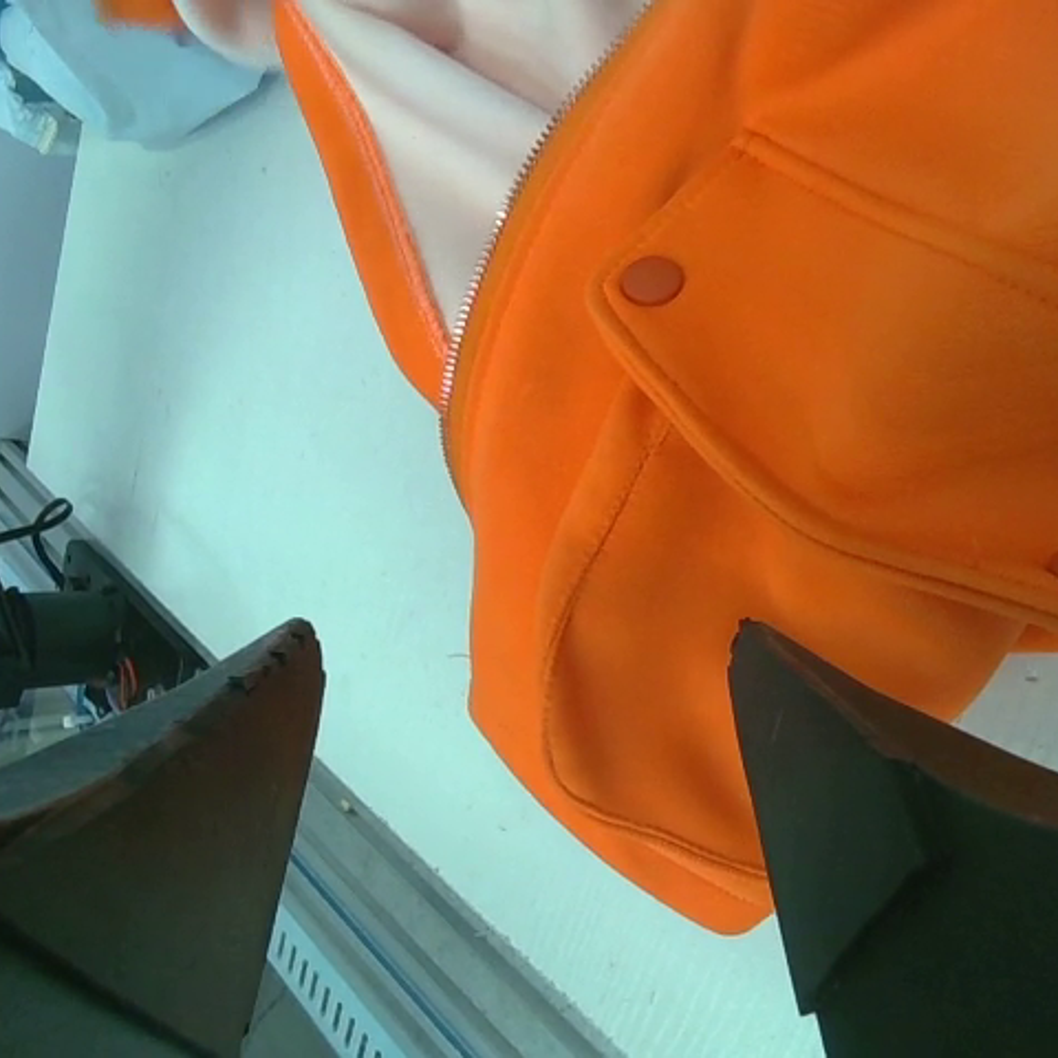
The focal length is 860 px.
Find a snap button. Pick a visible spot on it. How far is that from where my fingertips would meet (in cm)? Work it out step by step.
Where the fingertips would meet: at (526, 637), depth: about 14.9 cm
Snap button: at (651, 281), depth: about 21.7 cm
Ahead = object depth - fingertip depth = 21.7 - 14.9 = 6.8 cm
Right of the fingertips: about 3.1 cm
Down from the fingertips: about -8.2 cm
Straight-line distance = sqrt(ahead^2 + right^2 + down^2) = sqrt(6.8^2 + 3.1^2 + (-8.2)^2) = 11.1 cm
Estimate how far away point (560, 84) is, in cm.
27.8
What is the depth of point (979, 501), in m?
0.168
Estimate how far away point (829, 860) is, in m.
0.101
